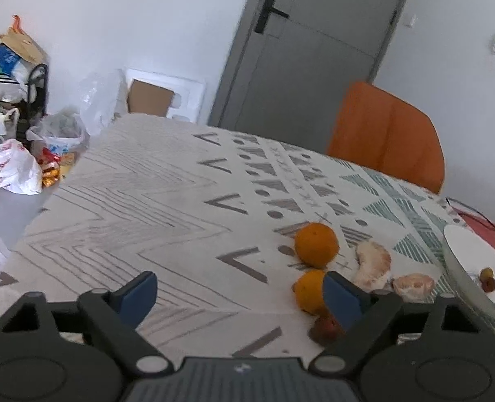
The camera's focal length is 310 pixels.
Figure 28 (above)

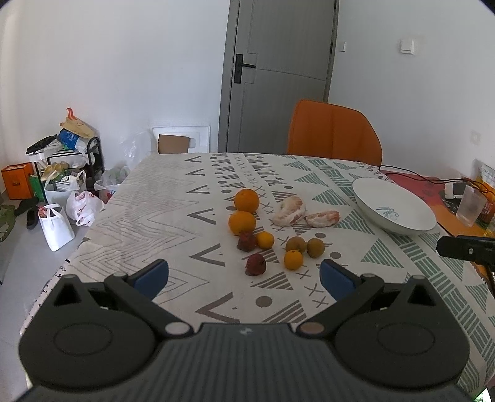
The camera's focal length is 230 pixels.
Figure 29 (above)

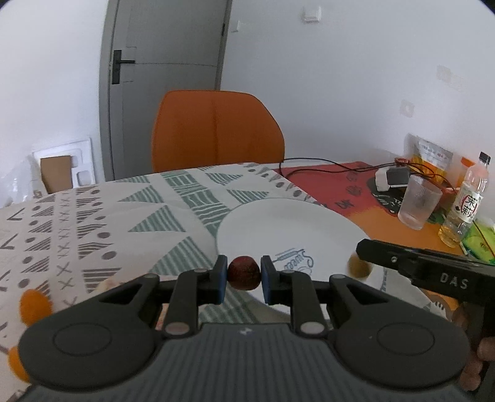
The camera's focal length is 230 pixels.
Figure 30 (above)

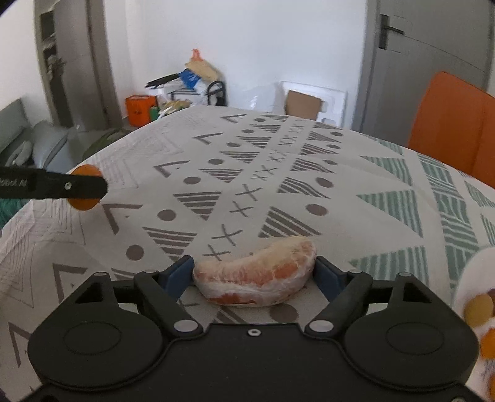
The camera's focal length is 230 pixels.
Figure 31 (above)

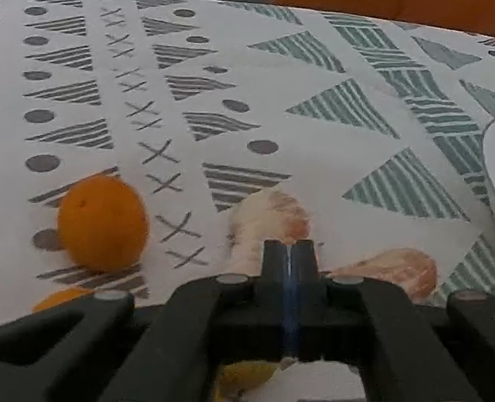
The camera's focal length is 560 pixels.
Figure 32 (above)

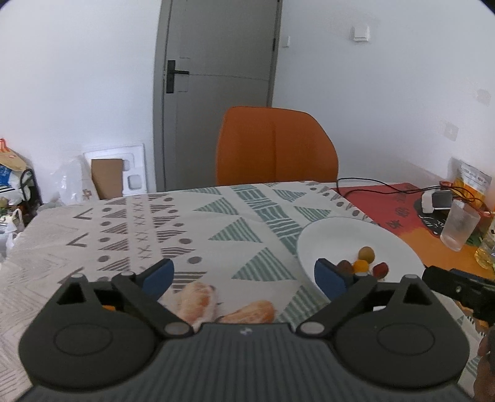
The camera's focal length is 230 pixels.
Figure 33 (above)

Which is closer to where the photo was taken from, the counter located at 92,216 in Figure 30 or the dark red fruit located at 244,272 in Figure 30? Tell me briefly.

Pretty sure it's the dark red fruit.

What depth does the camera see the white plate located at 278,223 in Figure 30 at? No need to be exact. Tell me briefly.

Roughly 33 cm.

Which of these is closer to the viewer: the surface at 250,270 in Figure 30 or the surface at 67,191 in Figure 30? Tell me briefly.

It looks like the surface at 250,270 in Figure 30 is nearer.

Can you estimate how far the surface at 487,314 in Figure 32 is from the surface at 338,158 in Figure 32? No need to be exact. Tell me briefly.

Just about 26 cm.

